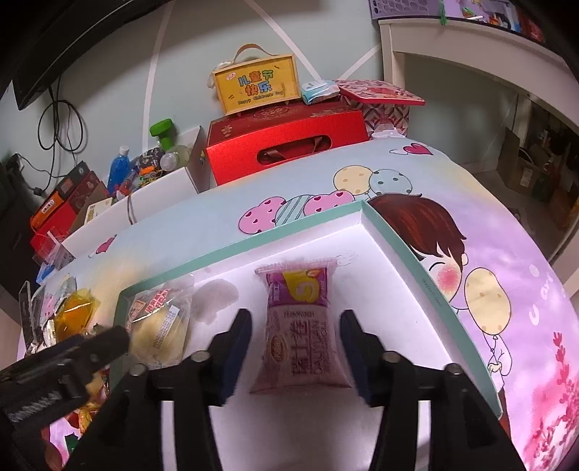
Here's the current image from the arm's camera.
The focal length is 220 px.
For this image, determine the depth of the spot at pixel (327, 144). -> approximately 15.9 inches
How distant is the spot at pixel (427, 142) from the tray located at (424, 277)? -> approximately 36.6 inches
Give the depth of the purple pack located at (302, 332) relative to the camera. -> approximately 5.2 inches
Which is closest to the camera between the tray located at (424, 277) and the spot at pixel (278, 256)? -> the tray located at (424, 277)
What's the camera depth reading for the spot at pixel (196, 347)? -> approximately 6.8 inches
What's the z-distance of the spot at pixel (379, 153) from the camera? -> approximately 12.0 inches
